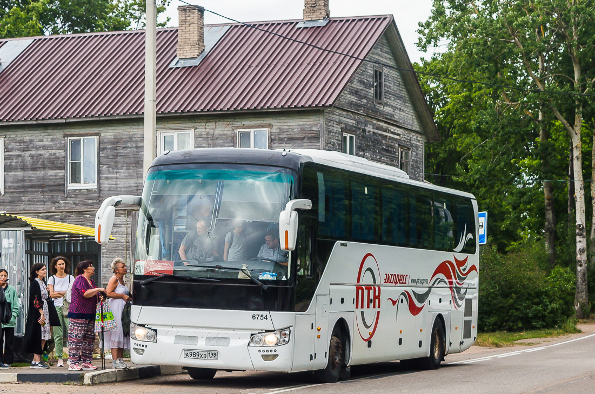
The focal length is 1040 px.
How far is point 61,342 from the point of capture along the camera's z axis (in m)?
17.1

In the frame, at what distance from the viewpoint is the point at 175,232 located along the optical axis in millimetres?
14668

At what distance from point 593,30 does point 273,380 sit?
3165 centimetres

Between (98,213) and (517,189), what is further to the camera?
(517,189)

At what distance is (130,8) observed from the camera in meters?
58.2

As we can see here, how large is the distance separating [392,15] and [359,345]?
20427 millimetres

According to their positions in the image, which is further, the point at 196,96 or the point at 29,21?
the point at 29,21

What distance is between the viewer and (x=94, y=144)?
1331 inches

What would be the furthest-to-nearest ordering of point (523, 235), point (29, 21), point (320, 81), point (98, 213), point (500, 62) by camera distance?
point (523, 235)
point (29, 21)
point (500, 62)
point (320, 81)
point (98, 213)

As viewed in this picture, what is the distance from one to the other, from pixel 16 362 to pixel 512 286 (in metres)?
20.5

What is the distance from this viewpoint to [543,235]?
60.9 meters

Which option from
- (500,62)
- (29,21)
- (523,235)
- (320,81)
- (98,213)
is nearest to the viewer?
(98,213)

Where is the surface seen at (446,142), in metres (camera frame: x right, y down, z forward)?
(9.26, -3.36, 64.52)

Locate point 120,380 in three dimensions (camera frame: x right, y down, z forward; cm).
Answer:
(-269, 278, 1578)

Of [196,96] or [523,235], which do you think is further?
[523,235]

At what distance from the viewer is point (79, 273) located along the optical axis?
16.5 meters

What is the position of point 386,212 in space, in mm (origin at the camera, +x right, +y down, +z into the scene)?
(1536, 261, 17898)

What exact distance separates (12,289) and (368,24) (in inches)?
810

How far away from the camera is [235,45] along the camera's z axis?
116 ft

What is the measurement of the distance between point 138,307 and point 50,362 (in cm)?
367

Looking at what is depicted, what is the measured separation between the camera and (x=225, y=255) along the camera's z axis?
14485 millimetres

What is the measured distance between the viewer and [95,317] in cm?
1631

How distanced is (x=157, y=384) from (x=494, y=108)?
33124 millimetres
